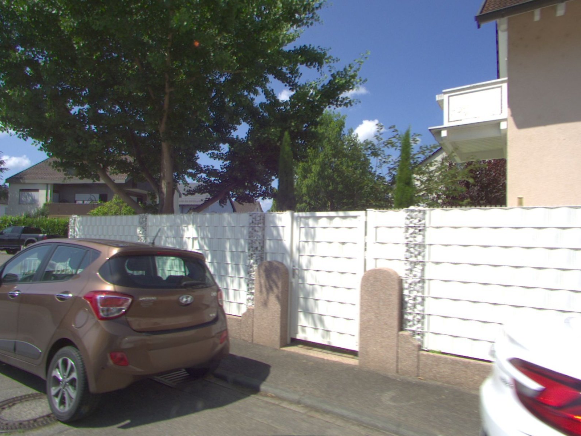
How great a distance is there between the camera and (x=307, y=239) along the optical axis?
5276 mm

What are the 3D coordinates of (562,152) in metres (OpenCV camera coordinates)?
(4.35, -1.00, 5.70)

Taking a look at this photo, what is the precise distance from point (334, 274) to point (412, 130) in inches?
85.6

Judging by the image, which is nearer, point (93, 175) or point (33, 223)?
point (93, 175)

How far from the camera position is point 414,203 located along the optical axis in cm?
478

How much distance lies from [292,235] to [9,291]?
3.45 meters

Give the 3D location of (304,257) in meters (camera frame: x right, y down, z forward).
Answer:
(0.22, 0.56, 5.27)

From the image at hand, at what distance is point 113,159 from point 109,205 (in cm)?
2471

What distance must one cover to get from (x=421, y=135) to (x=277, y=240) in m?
3.07

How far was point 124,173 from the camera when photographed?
9840mm

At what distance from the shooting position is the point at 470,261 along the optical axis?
402 centimetres

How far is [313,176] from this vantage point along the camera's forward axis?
109ft

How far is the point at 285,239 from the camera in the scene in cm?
546

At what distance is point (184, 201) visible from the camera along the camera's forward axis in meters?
55.3

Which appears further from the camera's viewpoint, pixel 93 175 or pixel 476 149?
pixel 476 149

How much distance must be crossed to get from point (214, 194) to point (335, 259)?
549 centimetres

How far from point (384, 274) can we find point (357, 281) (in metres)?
0.50

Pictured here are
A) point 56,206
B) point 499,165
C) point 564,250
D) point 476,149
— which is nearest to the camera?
point 564,250

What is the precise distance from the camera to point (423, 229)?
4.29 meters

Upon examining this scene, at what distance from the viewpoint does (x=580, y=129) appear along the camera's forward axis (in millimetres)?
5609

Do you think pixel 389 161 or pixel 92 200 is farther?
pixel 92 200

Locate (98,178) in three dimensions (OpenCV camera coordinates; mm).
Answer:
(-4505, -891, 8437)

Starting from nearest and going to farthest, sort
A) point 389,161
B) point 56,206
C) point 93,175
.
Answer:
point 389,161 → point 93,175 → point 56,206
